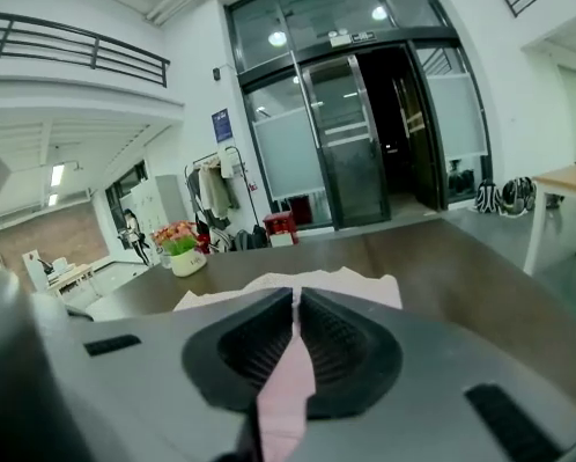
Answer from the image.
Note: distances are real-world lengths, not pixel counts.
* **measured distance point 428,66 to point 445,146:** 4 ft.
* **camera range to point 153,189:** 8 ft.
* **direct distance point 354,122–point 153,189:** 11 ft.
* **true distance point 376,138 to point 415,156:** 3 ft.
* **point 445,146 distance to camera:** 6 ft.
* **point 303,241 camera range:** 8 ft.
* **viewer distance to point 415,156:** 7 ft.
